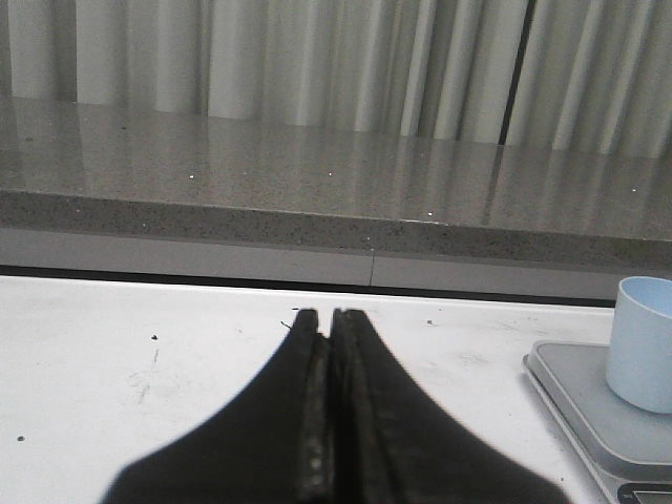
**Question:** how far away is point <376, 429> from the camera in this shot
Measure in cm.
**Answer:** 7 centimeters

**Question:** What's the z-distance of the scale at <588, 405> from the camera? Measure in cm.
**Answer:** 39 centimeters

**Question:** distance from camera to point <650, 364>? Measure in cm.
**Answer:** 37 centimeters

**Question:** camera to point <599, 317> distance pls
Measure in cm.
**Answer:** 62 centimeters

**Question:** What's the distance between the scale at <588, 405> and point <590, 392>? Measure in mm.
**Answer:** 20 millimeters

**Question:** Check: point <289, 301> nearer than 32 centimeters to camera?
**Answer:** no

